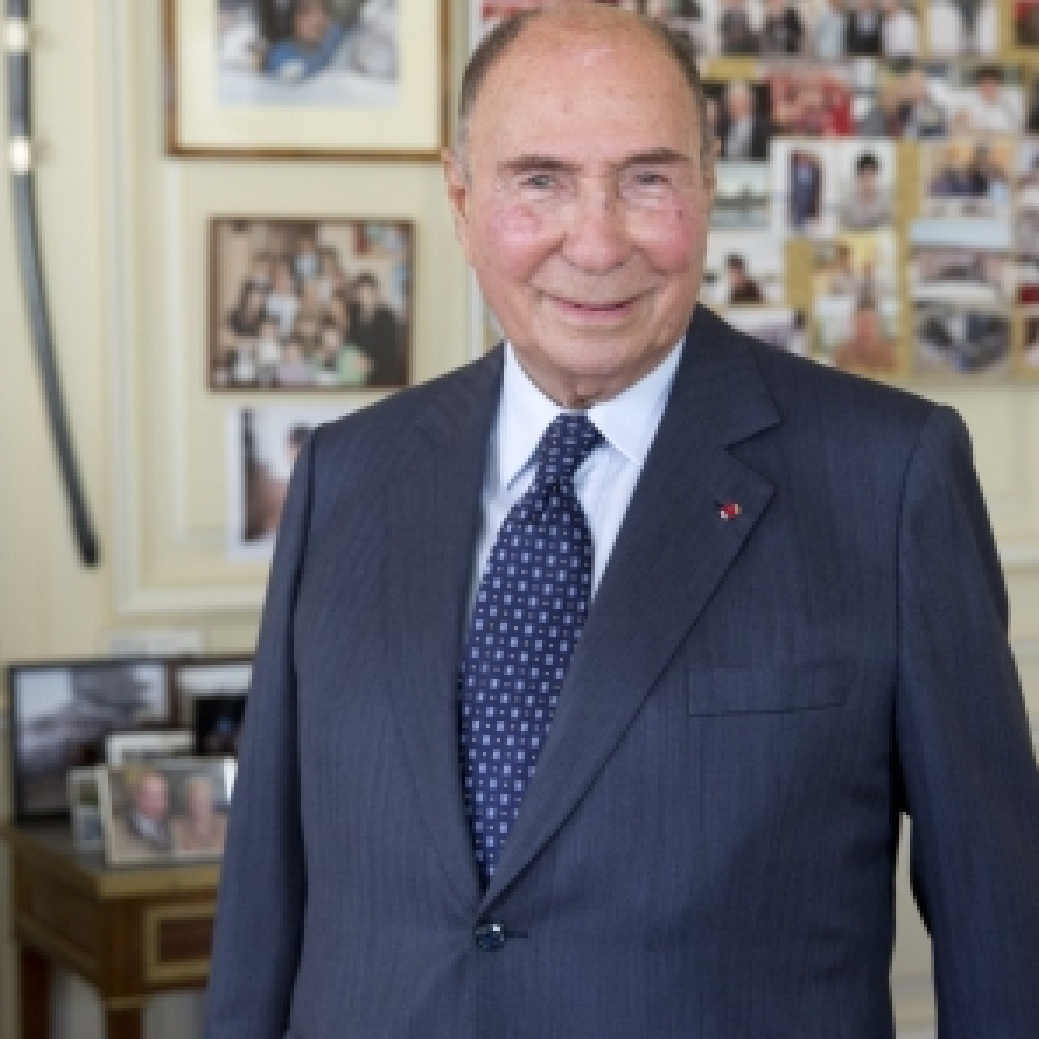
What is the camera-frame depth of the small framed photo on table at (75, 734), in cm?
386.5
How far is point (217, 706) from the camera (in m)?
3.91
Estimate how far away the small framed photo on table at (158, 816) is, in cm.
360.7
